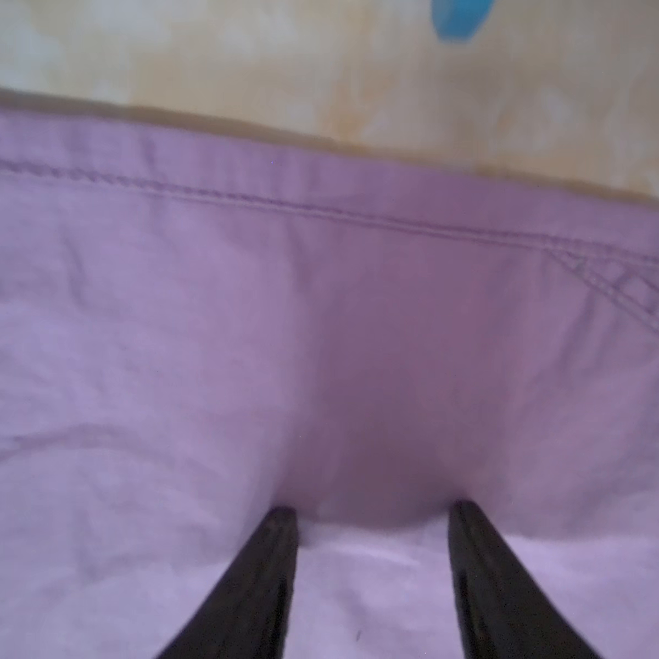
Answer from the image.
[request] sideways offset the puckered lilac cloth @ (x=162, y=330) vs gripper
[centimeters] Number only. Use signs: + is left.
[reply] 4.6
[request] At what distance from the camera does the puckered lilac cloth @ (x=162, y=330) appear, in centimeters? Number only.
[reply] 8.3
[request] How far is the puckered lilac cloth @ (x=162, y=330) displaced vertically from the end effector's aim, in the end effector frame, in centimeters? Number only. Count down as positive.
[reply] -5.0
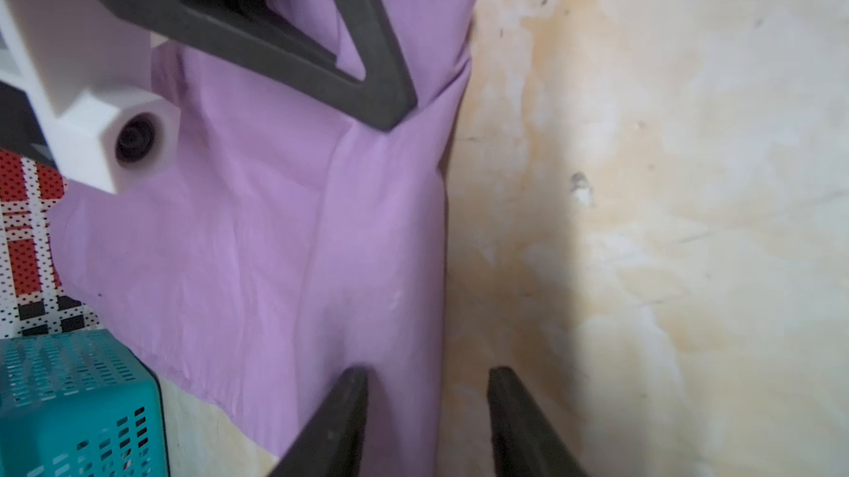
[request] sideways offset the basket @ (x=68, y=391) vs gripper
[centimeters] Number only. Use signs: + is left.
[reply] 32.1
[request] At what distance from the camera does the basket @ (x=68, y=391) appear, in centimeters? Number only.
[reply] 28.9
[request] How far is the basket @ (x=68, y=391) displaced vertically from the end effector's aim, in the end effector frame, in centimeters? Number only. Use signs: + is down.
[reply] 18.2
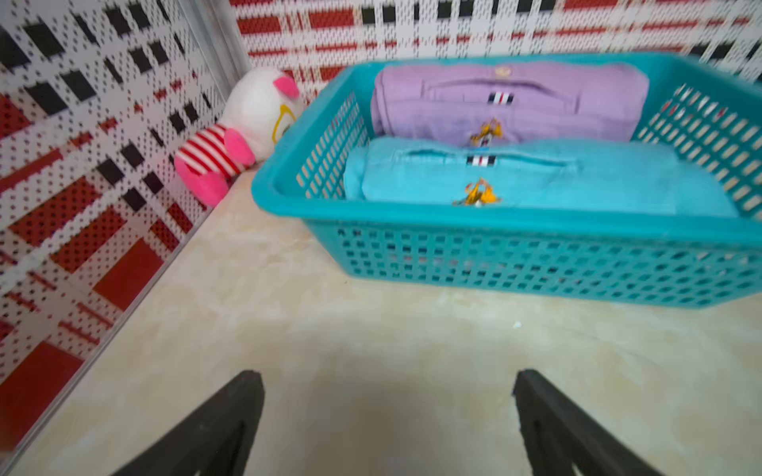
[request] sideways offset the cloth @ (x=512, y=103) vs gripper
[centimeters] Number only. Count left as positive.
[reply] -12.1
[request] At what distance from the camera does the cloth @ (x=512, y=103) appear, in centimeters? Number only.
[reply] 25.4
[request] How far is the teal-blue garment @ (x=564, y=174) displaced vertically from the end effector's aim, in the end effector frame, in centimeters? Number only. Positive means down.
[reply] -4.0
